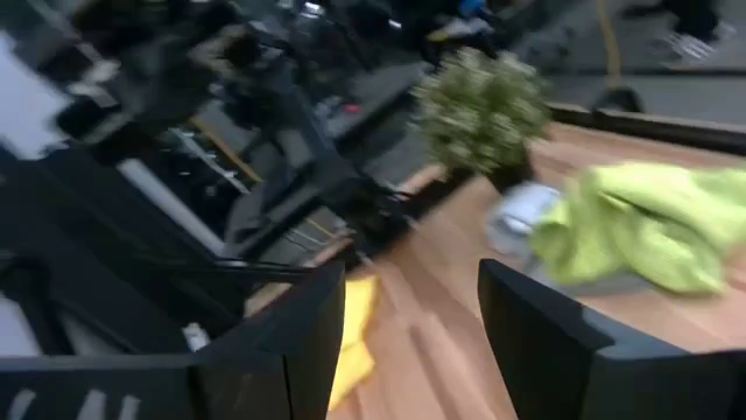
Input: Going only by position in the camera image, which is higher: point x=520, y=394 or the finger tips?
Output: The finger tips are higher in the camera image.
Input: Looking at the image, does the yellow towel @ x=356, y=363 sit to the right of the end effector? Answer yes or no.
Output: No
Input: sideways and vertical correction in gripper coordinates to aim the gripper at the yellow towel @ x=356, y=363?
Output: The gripper should go 1.7 in left and 12.0 in down.
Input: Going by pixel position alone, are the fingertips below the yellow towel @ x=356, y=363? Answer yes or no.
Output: No.
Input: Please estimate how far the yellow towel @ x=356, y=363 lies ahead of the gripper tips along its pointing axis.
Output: That'd be 11.8 in.
